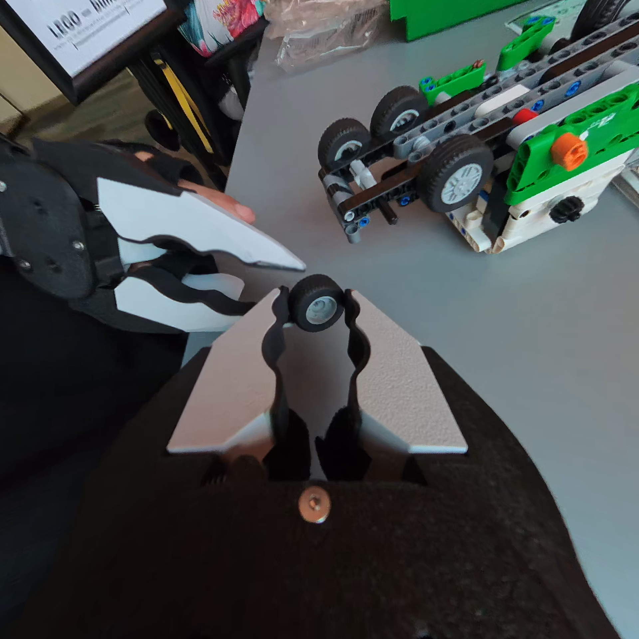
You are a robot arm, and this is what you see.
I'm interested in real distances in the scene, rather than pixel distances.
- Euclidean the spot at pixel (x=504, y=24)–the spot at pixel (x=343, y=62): 18.5 centimetres
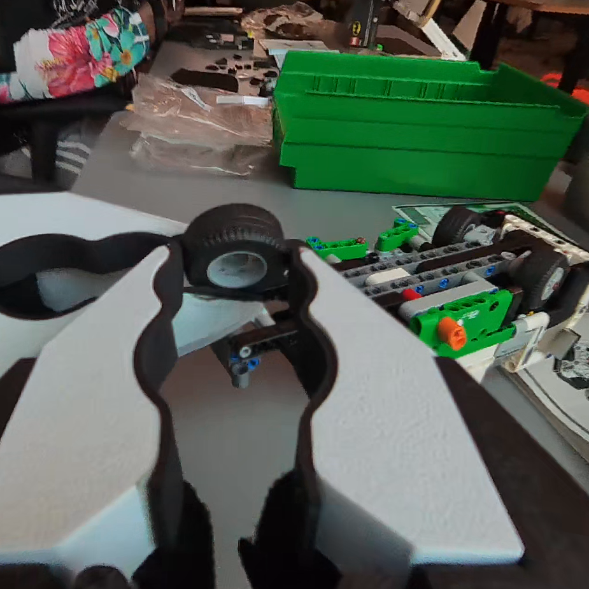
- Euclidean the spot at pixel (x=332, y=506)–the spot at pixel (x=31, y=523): 3.9 centimetres
